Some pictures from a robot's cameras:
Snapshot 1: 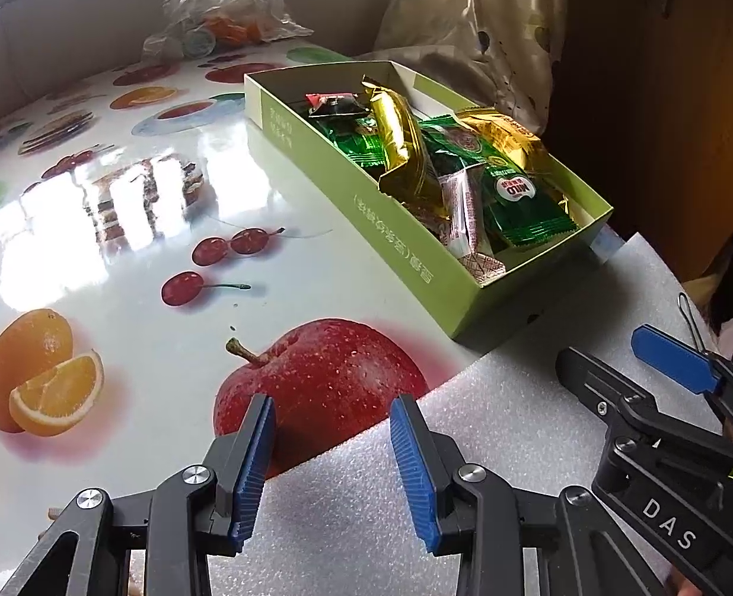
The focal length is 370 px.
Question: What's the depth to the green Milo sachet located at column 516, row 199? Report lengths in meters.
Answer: Roughly 0.175 m

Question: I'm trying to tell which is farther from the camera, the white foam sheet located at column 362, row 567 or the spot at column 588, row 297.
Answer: The spot at column 588, row 297

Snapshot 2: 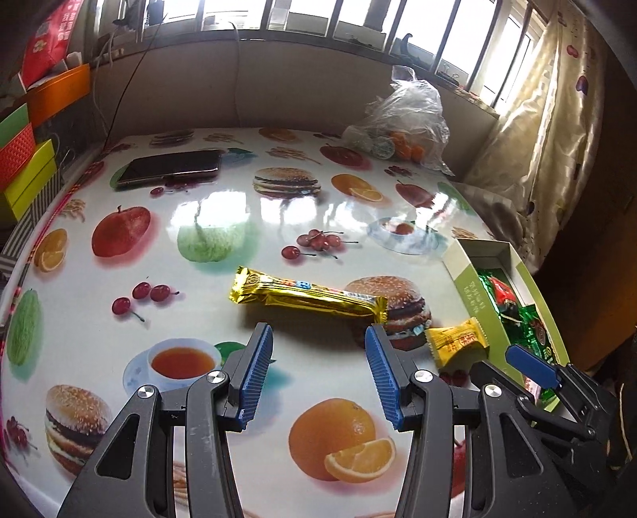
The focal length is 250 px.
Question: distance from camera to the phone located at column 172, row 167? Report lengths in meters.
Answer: Roughly 0.288 m

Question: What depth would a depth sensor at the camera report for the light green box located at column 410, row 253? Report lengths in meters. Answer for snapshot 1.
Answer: Roughly 0.158 m

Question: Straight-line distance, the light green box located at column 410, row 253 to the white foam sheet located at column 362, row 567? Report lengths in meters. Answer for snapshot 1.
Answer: Roughly 0.124 m

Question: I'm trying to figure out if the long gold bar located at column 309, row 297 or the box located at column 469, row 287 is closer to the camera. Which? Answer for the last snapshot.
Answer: The long gold bar

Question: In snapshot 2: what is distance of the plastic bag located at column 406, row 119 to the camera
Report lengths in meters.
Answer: Roughly 0.381 m

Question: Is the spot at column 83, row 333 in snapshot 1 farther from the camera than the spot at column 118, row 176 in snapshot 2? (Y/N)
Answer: N

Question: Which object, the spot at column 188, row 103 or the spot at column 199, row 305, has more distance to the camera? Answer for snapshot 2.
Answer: The spot at column 188, row 103

